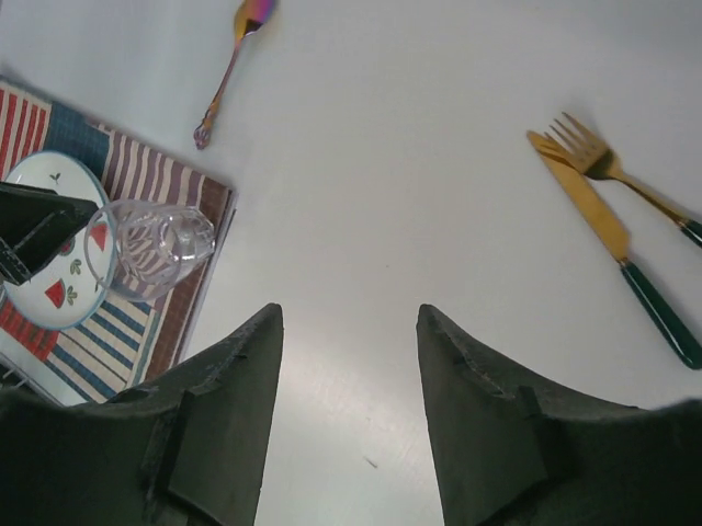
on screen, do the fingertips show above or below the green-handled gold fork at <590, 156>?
The fingertips appear below the green-handled gold fork at <590, 156> in the image.
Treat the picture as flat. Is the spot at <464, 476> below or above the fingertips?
In the picture, the spot at <464, 476> is below the fingertips.
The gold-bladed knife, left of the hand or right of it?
Should be right.
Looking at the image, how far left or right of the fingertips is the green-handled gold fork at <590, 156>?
Something like 0.172 m to the right.
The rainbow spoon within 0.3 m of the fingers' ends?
No.
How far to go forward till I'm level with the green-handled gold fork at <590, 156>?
0.169 m from the fingertips.
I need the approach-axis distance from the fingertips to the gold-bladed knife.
0.136 m forward.
